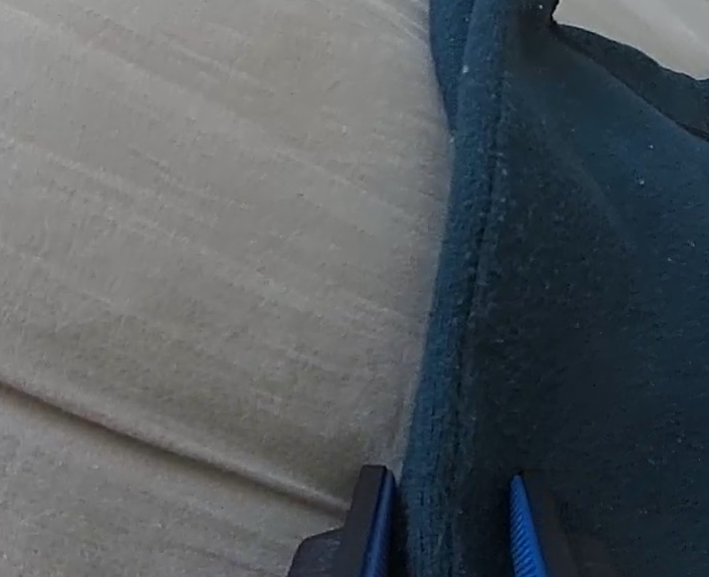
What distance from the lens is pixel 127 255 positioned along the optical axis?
0.359 feet

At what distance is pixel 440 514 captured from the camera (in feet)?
0.34

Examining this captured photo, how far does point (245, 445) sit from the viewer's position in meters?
0.10

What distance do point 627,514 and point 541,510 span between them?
41mm

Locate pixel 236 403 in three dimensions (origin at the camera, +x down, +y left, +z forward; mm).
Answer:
(20, 21, 106)

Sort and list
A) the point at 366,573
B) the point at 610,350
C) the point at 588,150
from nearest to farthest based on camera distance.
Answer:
1. the point at 366,573
2. the point at 610,350
3. the point at 588,150

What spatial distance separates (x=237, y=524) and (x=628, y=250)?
0.397ft

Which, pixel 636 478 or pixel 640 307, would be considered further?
pixel 640 307

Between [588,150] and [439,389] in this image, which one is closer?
[439,389]

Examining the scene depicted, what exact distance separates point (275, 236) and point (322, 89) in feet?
0.16

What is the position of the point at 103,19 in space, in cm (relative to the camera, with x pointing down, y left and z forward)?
(-6.6, 6.4, 13.3)

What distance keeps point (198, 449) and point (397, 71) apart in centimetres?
12.2

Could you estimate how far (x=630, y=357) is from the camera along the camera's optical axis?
140 mm

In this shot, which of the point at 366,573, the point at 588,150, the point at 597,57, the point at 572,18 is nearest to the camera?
the point at 366,573

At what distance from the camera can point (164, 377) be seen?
10.2cm

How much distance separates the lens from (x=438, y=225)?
5.86 inches

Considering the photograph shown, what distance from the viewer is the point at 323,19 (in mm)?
169

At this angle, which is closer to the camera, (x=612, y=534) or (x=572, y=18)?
(x=612, y=534)

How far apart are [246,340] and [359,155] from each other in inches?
2.33

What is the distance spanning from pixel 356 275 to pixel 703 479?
103 millimetres

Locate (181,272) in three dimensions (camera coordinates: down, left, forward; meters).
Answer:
(-0.003, 0.033, 0.113)

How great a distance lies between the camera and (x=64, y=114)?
11.6 centimetres

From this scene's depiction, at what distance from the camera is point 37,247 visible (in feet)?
0.33
